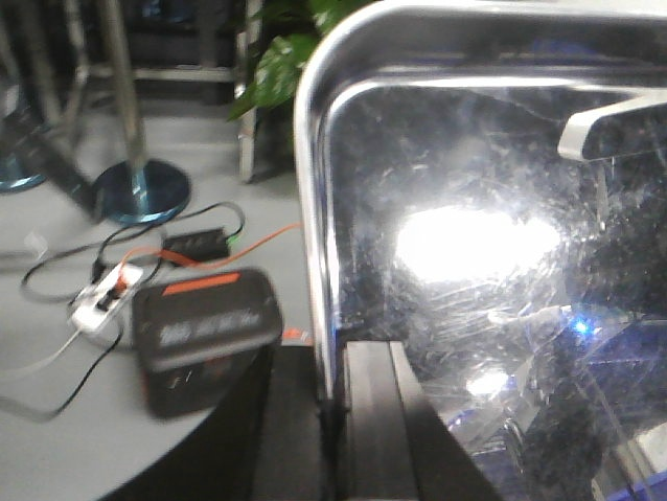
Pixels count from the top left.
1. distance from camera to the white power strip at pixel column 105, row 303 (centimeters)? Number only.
125.9
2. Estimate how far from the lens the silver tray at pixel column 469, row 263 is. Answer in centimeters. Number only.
15.4
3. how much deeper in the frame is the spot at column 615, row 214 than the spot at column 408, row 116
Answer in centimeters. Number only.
2.3
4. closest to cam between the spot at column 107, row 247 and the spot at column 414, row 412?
spot at column 414, row 412
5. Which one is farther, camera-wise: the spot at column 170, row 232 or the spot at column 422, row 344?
spot at column 170, row 232
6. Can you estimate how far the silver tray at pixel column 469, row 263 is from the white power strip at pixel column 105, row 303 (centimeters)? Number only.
126.4
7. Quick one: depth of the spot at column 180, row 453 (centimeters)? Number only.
7.5
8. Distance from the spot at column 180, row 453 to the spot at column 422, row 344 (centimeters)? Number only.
8.9
